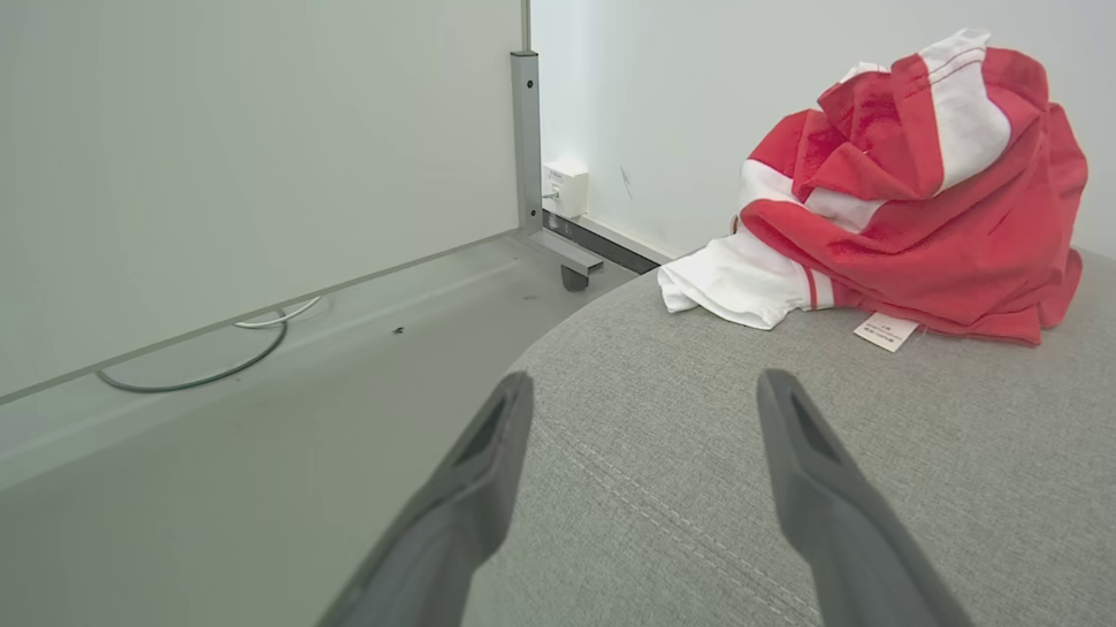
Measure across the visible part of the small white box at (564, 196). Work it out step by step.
Physical size ≈ 10.4 cm
Endpoints: (564, 160), (564, 216)
Apparent size = 216 - 160 = 56 px
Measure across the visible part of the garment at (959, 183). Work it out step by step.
Physical size ≈ 20.0 cm
Endpoints: (742, 171), (1080, 191)
Apparent size = √((1080 - 742)² + (191 - 171)²) = 339 px
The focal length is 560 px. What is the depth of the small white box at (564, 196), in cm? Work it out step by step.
Distance = focal length · physical size / apparent size = 560 · 10.4 / 56 = 104.0 cm
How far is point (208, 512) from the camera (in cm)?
57.9
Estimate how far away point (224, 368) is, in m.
0.77
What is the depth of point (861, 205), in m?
0.30
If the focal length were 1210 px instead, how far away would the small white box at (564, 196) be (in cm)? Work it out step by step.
Distance = focal length · physical size / apparent size = 1210 · 10.4 / 56 = 224.7 cm
